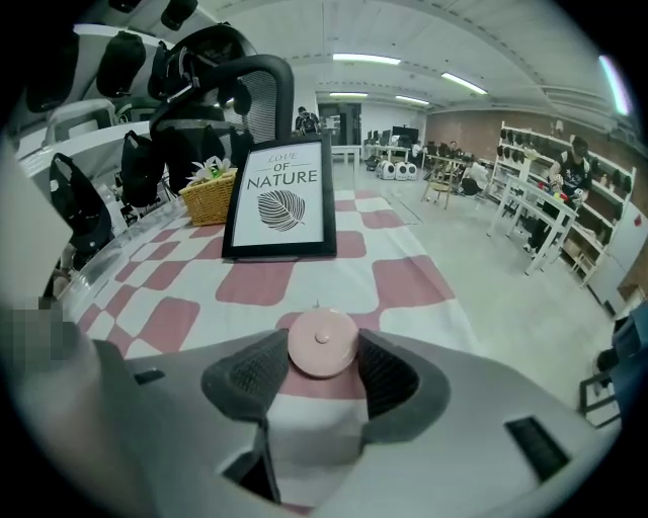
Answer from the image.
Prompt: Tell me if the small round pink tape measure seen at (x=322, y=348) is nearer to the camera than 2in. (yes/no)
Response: No.

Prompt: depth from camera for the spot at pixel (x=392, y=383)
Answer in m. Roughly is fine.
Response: 0.06m.

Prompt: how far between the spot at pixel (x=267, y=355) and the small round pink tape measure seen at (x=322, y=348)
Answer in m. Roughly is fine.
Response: 0.04m.

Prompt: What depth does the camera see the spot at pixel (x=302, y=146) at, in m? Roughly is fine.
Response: 0.21m.

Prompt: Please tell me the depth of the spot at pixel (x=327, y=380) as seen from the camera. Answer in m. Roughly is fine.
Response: 0.10m.

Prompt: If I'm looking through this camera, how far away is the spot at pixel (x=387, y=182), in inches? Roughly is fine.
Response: 116in.

